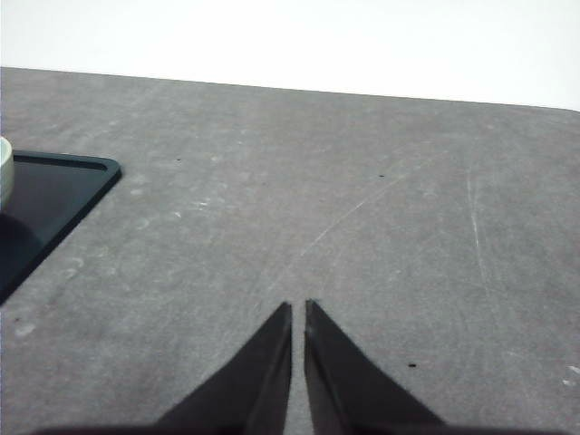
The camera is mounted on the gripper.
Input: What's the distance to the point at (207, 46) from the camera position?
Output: 26.3in
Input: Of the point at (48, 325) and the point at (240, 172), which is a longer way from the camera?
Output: the point at (240, 172)
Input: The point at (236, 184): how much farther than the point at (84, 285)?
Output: 5.2in
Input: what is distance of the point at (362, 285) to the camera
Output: 12.1in
